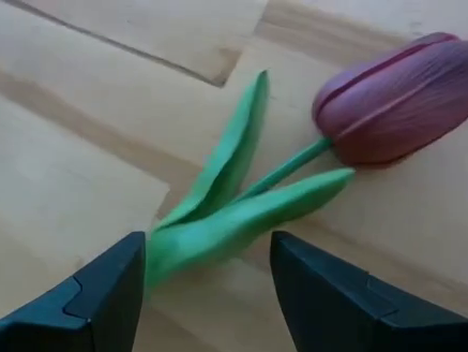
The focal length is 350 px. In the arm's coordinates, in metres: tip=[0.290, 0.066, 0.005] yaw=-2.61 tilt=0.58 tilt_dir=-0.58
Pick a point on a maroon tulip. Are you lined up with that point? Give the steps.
Maroon tulip: at (405, 102)
Going straight down, the gripper lands at: (218, 248)
Error right in the image ≈ 0.055 m
Error up in the image ≈ 0.041 m
Image right, in the arm's axes = (cos(yaw), sin(yaw)) = (cos(-2.61), sin(-2.61)) = (-0.862, -0.507)
Image up, in the arm's axes = (-sin(yaw), cos(yaw)) = (0.507, -0.862)
Move = error right * image right + error up * image up = 0.055 * (-0.862, -0.507) + 0.041 * (0.507, -0.862) = (-0.027, -0.063) m
New position = tip + move = (0.290, 0.066) + (-0.027, -0.063) = (0.263, 0.003) m
Length of the move = sqrt((-0.027)^2 + (-0.063)^2) = 0.069 m
Lined up (within 0.02 m)? 0.069 >= 0.02, so no
